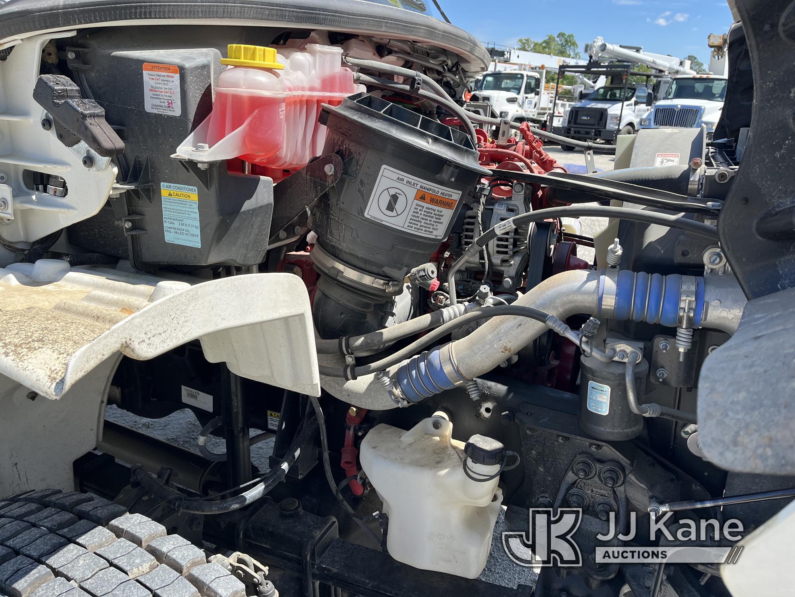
Q1. Distance between the coolant hose near (389, 332) and the charge air pipe near (525, 330) please
Measure in meters. Digits only.
A1. 0.29

Q2. What's the camera's distance to the charge air pipe (meters)? Digits only.
A2. 1.83

Q3. Tell me the distance from the viewpoint to the coolant hose near (389, 332). Measure in meters. Digits only.
A3. 1.96

Q4. how far is pixel (288, 350) from the black rubber hose near (575, 212) in real life
Measure in meters. Digits only.
A4. 0.61

Q5. What's nearer the camera in this picture, pixel (756, 255) or the black rubber hose near (575, 212)?
A5. pixel (756, 255)

Q6. Can you tell if pixel (385, 427) is closer to the camera than pixel (288, 350)? (yes/no)
A6. No

Q7. Estimate depth: pixel (422, 451). Measure in meters. Digits only.
A7. 2.02

Q8. What is the Euclidean distance between pixel (422, 451) and pixel (756, 255) (meters)? Digits only.
A8. 0.82

